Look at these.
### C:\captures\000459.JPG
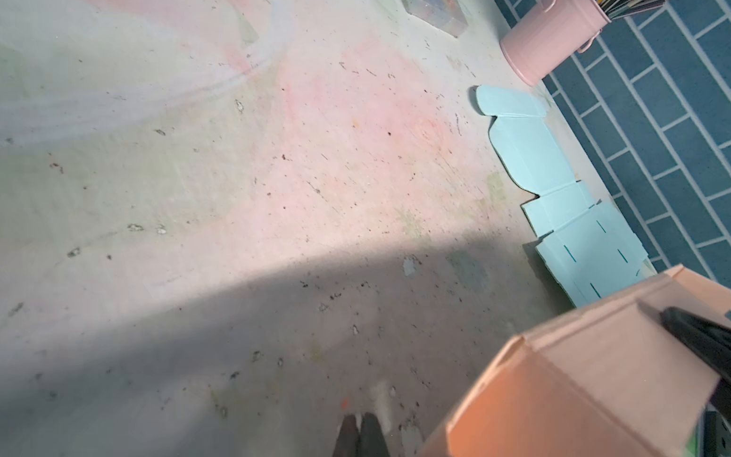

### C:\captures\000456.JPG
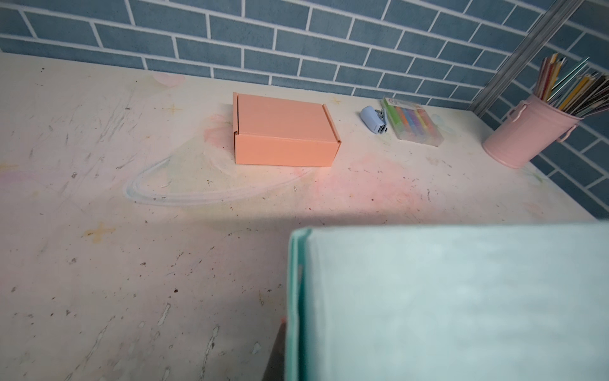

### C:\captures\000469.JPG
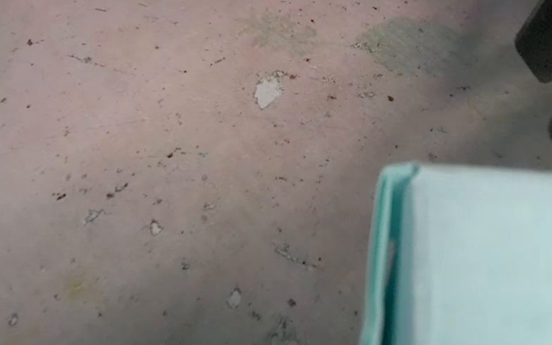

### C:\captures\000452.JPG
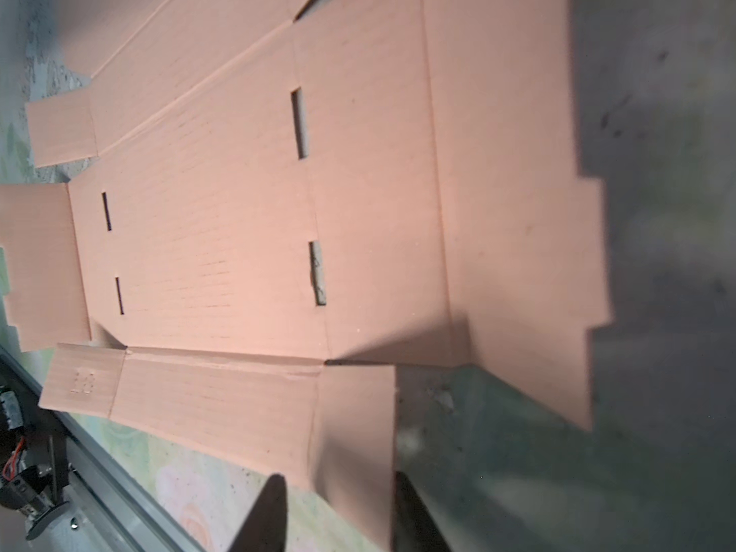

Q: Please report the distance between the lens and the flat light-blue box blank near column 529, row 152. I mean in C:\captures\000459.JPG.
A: ~41.6 centimeters.
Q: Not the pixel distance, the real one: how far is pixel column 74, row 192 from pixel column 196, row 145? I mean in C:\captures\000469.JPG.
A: ~4.2 centimeters.
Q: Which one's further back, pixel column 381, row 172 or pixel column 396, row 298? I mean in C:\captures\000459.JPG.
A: Pixel column 381, row 172.
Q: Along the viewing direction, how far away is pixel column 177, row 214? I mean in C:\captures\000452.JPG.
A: ~15.0 centimeters.
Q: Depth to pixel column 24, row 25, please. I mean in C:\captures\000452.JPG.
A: ~22.1 centimeters.
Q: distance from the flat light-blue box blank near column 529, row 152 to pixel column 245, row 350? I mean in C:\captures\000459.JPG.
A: ~40.8 centimeters.
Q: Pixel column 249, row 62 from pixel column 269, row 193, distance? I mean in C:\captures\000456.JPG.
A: ~33.4 centimeters.
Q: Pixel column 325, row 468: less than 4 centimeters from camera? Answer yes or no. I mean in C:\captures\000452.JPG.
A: No.
